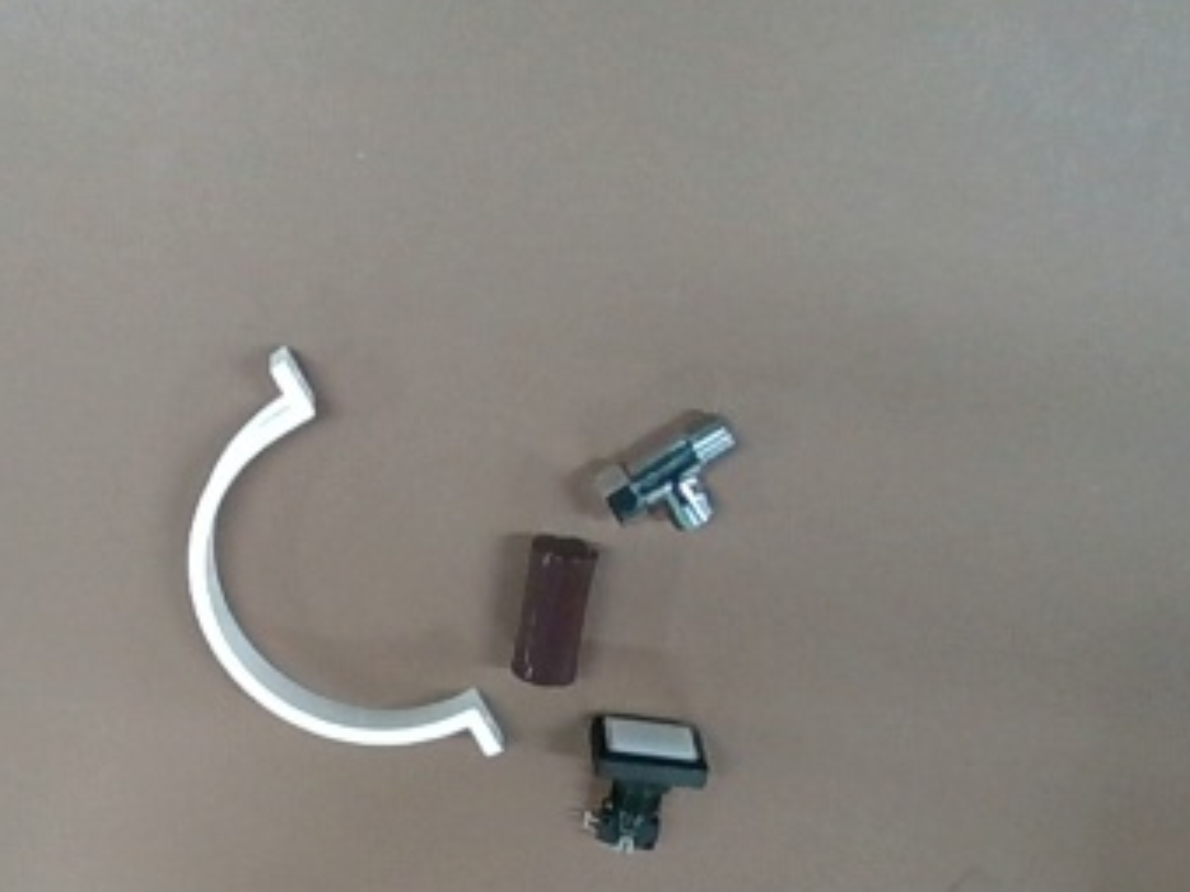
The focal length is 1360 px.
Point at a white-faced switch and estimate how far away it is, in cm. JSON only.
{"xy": [642, 757], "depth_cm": 60.1}
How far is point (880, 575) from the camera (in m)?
0.601
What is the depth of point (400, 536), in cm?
59.5
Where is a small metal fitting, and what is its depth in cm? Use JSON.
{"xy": [670, 473], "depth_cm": 56.4}
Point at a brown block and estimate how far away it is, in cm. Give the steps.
Position in the image: (551, 599)
Edge pixels: (539, 685), (566, 537)
Apparent size = sqrt((566 - 539)**2 + (685 - 537)**2) = 150 px
Physical size ~ 6.6 cm
Distance = focal length * physical size / apparent size = 1360 * 6.6 / 150 = 59.8 cm
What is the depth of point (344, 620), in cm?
61.0
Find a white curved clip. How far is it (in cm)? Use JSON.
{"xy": [208, 578], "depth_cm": 58.6}
